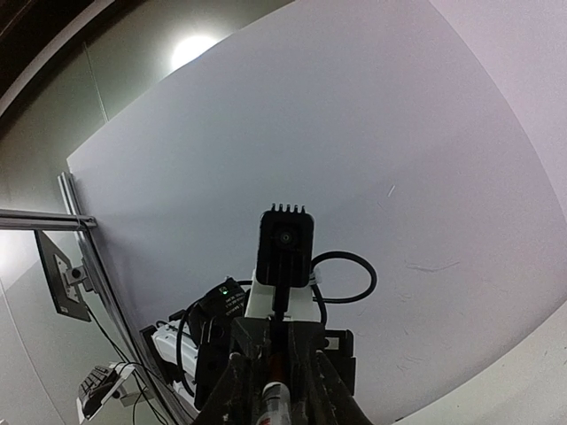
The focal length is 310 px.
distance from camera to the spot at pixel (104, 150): 694mm
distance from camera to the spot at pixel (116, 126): 694mm
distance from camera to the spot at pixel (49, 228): 538mm
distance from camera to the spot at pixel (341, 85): 617mm
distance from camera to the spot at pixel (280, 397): 88mm
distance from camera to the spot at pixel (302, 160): 619mm
